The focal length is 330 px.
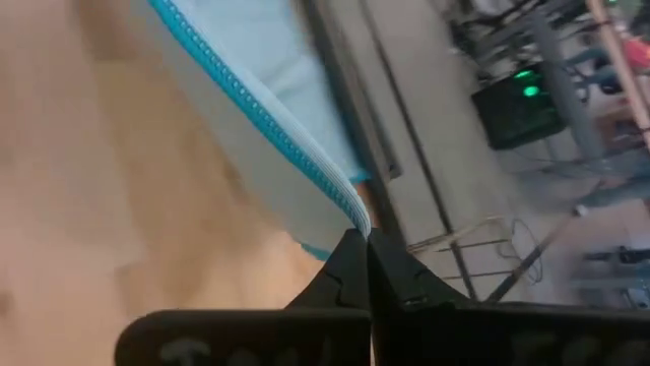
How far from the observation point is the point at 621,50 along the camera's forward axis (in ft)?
6.765

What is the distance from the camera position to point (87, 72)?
233 mm

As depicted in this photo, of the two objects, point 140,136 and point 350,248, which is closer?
point 350,248

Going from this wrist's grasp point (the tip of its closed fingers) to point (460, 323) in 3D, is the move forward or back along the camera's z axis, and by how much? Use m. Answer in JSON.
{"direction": "back", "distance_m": 0.068}

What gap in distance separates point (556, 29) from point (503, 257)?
170.3 cm

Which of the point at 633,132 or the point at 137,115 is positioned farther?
the point at 633,132

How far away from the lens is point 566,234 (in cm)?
290.0

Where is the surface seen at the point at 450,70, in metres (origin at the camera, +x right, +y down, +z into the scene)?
(0.927, -0.858, 2.456)

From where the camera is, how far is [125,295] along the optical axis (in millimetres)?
213

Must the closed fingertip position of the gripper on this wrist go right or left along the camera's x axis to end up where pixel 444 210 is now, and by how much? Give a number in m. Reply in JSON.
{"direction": "right", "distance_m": 0.673}

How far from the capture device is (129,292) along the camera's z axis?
215mm

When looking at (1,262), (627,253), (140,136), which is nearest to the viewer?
(1,262)

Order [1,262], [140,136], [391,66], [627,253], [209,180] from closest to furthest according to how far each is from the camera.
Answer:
[1,262], [140,136], [209,180], [391,66], [627,253]

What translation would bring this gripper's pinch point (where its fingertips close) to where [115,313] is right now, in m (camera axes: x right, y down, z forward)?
(-0.145, 0.063, 0.098)

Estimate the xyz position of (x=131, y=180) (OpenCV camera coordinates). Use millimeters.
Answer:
(-139, -3, 232)

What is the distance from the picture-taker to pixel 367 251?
0.289ft

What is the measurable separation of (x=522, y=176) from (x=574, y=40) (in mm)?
1040

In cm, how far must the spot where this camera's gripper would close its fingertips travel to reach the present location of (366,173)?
26.3

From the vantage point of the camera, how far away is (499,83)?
2391mm

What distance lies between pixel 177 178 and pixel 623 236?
5064mm

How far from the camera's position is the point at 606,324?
0.035 m

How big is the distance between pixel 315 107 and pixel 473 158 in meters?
2.198

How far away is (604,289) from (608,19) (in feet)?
6.564

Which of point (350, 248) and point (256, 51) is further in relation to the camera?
point (256, 51)

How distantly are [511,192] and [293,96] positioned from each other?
2.595m

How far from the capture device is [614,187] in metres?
3.424

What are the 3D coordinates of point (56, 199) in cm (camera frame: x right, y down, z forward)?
(-16.9, 0.9, 20.4)
